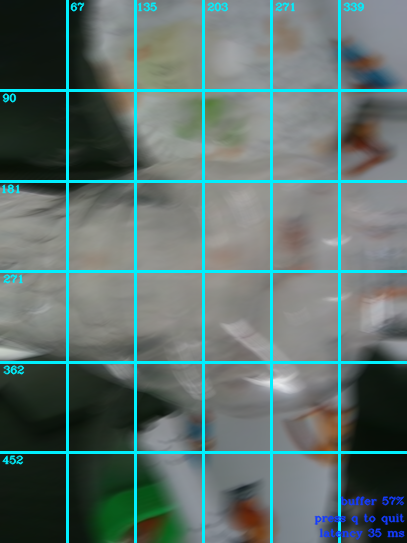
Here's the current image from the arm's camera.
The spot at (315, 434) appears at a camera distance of 66 centimeters.
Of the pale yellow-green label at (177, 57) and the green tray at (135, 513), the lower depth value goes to the pale yellow-green label.
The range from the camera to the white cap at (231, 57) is 28 centimeters.
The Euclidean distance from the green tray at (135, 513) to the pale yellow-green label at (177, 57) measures 84 centimeters.
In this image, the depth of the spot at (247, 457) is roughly 74 centimeters.
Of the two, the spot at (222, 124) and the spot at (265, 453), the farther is the spot at (265, 453).
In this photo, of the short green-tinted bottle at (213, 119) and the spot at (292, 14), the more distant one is the spot at (292, 14).
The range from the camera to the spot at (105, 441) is 8 centimeters.
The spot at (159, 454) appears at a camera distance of 48 centimeters.
